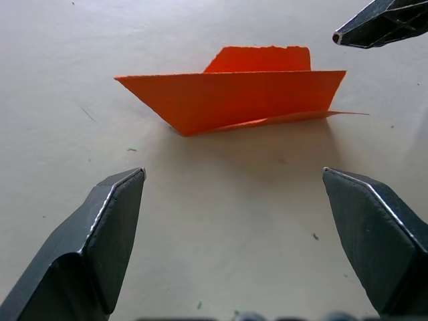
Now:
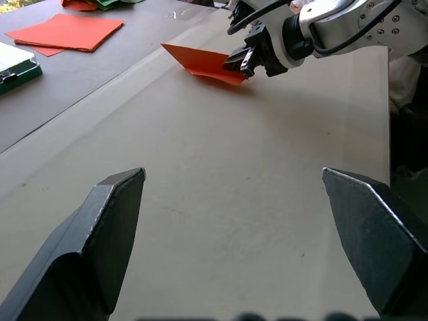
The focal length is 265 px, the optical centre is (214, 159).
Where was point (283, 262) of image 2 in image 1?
[362, 124]
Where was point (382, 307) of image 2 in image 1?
on the gripper
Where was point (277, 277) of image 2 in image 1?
[355, 133]
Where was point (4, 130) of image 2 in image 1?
out of view
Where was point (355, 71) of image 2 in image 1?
out of view
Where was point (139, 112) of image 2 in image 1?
out of view
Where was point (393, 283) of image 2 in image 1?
on the gripper
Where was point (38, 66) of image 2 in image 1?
out of view
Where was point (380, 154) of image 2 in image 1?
out of view
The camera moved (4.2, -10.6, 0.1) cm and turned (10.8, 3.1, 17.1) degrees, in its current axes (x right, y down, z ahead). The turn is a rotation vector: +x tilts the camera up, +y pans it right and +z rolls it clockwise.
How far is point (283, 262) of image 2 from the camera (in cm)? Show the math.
Same point in image 1: (362, 124)
Lens distortion: small
Corrected for the turn = (362, 124) rotated by (-10.8, -3.1, -17.1) degrees = (332, 136)
Parallax in y = 136 − 262 = -126 px
Pixels from centre = 136 − 159 = -23 px
Depth = (focal length × move down − pixels from centre × move ahead) ÷ parallax = (265 × (-10.6) − (-23) × 0.1) ÷ (-126) = (-2809 − (-2.3)) ÷ (-126) = -2806.7 ÷ (-126) = 22.3 cm
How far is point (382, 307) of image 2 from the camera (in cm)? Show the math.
Same point in image 1: it moves with the camera, so can't triangulate
Estimated depth ≈ 6.7 cm
